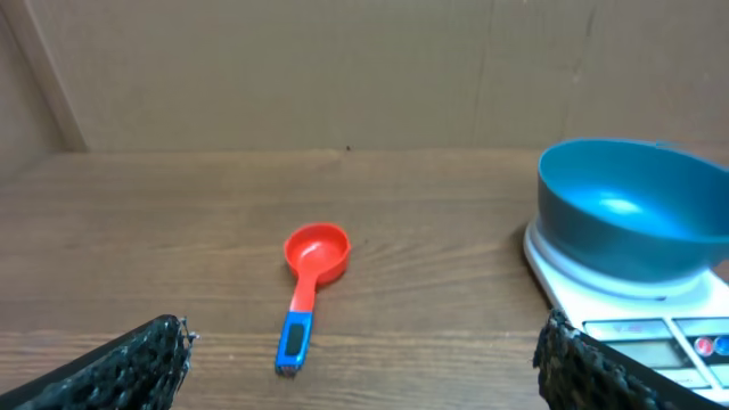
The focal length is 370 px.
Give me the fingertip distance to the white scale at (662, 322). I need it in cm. 31.5 cm.
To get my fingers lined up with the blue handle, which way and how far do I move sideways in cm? Left by 5.5 cm.
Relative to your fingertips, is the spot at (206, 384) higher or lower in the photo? Lower.
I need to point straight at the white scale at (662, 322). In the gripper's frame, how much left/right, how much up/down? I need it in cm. Right by 23.8 cm, then down by 14.1 cm.
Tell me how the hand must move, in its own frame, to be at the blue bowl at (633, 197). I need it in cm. Right by 28.2 cm, then down by 9.0 cm, then forward by 28.1 cm.
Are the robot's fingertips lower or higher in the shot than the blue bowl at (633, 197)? Lower.
